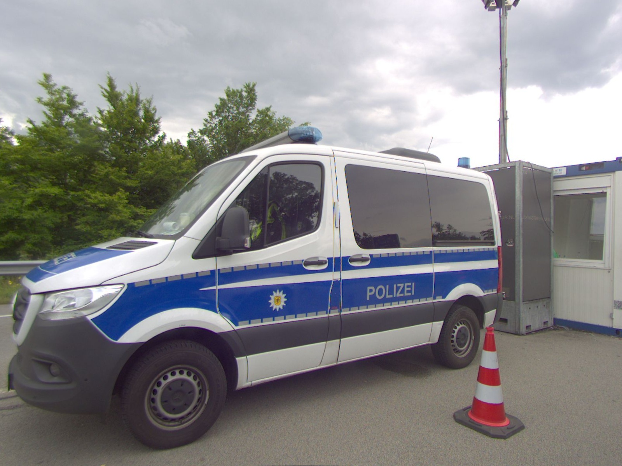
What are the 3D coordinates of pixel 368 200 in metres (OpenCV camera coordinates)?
(0.53, -0.29, 3.55)

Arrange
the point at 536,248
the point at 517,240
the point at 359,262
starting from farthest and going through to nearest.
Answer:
the point at 536,248, the point at 517,240, the point at 359,262

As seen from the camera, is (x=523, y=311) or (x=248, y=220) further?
(x=523, y=311)

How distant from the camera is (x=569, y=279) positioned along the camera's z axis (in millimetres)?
6789

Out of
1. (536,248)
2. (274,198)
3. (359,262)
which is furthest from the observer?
(536,248)

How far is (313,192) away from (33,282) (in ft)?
7.61

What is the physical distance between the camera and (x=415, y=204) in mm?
4069

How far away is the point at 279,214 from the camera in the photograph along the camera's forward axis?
4490mm

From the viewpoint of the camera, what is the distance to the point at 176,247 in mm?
2693

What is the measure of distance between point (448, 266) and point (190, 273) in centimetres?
292

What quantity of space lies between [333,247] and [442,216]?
1585 millimetres

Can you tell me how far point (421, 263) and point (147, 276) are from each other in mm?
2727

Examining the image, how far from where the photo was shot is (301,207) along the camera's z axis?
145 inches

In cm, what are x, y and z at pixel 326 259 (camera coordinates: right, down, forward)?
(14, 22, 337)

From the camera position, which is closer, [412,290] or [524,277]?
[412,290]

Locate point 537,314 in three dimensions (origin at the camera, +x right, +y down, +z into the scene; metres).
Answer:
(3.87, 1.34, 6.59)

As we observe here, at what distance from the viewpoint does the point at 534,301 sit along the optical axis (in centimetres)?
648

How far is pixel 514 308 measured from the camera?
620 cm

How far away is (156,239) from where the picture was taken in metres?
2.70

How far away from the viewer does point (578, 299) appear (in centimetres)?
666

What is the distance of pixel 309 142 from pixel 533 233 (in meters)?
4.90

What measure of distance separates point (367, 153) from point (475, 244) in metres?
1.88

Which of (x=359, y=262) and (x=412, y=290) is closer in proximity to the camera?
(x=359, y=262)
